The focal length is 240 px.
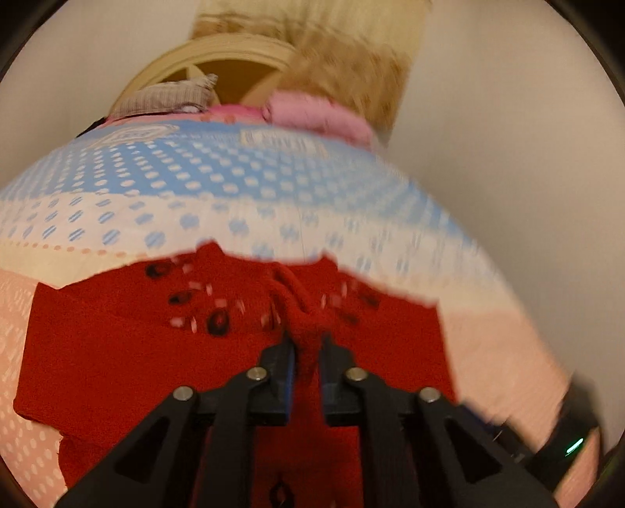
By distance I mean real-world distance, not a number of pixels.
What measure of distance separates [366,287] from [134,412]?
262 millimetres

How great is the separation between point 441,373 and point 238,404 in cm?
23.1

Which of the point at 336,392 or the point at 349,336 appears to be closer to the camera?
the point at 336,392

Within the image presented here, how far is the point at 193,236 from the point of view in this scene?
10.71 inches

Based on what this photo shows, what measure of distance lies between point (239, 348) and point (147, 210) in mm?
259

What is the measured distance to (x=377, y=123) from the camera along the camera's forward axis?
4.606 feet

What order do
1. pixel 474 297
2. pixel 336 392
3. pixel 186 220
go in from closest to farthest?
pixel 336 392 → pixel 186 220 → pixel 474 297

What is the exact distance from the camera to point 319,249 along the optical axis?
31.7cm

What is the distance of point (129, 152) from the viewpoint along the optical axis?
0.447 meters

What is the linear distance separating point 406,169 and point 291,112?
1.200 m

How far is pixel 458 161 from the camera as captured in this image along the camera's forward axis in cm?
136.6

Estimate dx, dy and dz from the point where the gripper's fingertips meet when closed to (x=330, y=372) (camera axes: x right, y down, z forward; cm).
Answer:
(0.9, 0.5, -4.8)

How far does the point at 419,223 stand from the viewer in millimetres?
481

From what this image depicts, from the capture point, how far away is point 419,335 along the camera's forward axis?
23.6cm

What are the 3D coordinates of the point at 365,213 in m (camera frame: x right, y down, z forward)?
(0.113, -0.100, 0.434)

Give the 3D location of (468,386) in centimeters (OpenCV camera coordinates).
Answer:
(18.3, 13.5, 19.8)

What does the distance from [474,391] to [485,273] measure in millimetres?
327

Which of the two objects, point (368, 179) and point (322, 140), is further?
point (322, 140)

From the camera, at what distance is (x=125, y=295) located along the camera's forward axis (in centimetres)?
17.3

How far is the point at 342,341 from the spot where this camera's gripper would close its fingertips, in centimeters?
8.3

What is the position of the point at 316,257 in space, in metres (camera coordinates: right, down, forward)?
(0.014, -0.012, 0.302)

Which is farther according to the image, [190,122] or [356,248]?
[190,122]

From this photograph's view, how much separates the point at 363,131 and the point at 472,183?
0.898 metres

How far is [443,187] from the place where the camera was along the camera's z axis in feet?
5.084

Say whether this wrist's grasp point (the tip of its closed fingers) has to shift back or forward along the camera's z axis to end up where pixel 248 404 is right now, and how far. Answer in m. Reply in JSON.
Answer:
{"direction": "back", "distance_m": 0.066}

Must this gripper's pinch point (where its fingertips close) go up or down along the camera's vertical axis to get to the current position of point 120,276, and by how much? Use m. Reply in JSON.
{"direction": "up", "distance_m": 0.025}

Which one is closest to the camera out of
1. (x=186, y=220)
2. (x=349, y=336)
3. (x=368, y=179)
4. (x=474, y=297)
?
(x=349, y=336)
